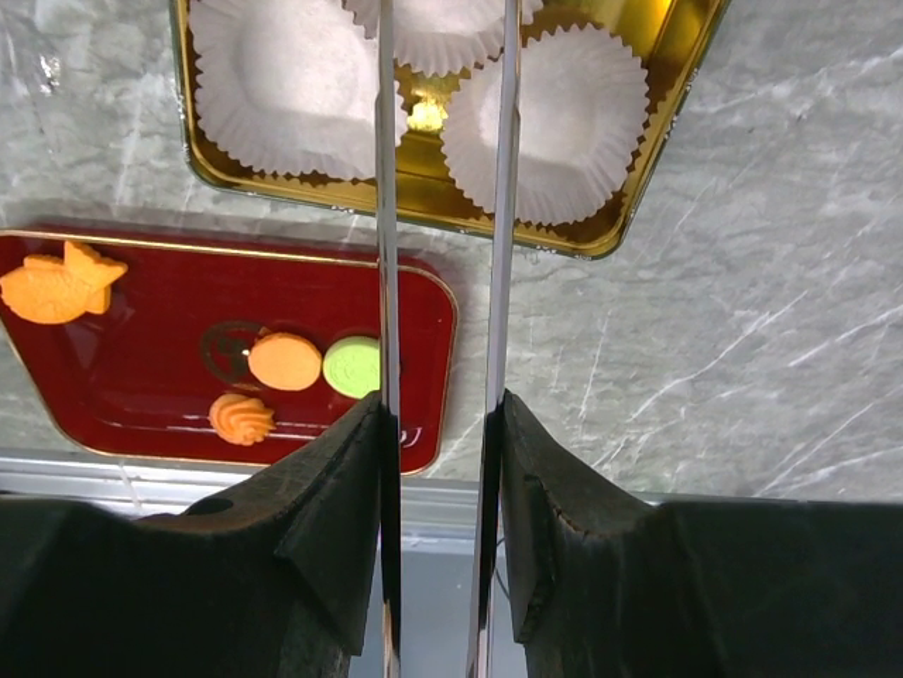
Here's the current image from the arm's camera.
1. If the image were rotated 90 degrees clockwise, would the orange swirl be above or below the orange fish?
below
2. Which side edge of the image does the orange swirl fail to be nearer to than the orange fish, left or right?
left
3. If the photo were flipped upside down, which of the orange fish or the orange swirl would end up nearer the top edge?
the orange swirl
